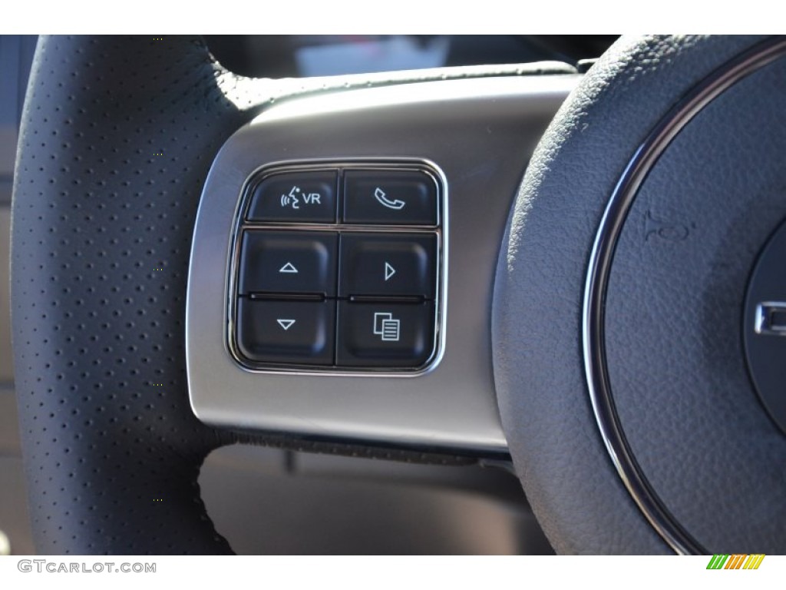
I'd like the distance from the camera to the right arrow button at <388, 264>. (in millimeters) 290
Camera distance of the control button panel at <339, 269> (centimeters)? 29.1
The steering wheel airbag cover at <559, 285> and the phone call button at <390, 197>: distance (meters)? 0.053
